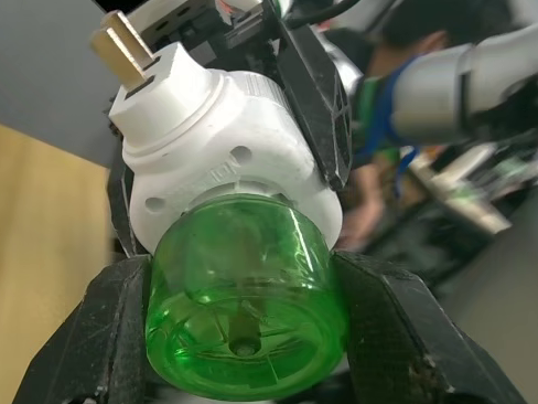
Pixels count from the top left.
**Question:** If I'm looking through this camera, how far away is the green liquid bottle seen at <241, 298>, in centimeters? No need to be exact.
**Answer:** 8cm

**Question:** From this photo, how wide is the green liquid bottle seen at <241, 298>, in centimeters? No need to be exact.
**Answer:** 4cm

